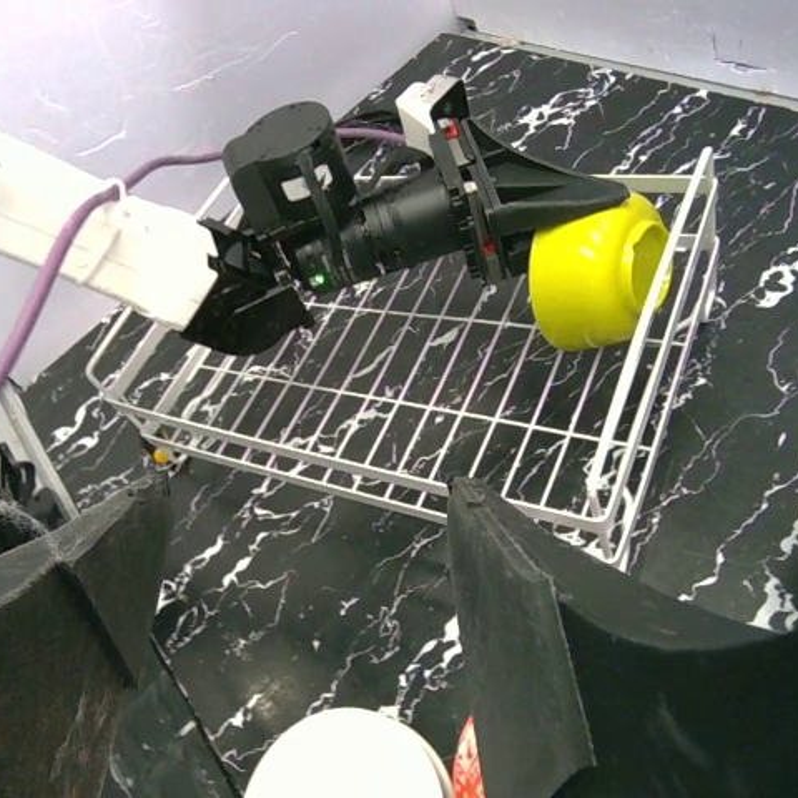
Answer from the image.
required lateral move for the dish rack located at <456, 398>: right
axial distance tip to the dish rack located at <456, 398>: 11.7 inches
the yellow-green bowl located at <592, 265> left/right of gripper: right
